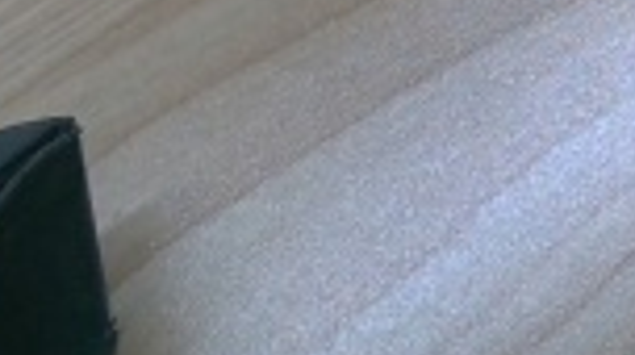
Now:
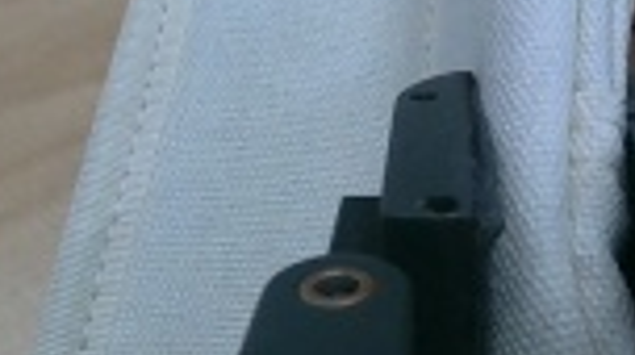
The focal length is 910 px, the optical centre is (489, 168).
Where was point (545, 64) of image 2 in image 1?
out of view
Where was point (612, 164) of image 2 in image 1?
out of view
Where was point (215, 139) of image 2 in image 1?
out of view
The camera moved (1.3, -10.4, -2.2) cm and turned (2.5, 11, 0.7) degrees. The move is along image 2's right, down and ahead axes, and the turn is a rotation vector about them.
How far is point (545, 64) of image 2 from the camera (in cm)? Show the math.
Same point in image 1: out of view, so can't triangulate
Estimated depth ≈ 10.6 cm
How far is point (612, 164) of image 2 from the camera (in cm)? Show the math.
Same point in image 1: out of view, so can't triangulate
Estimated depth ≈ 10.1 cm
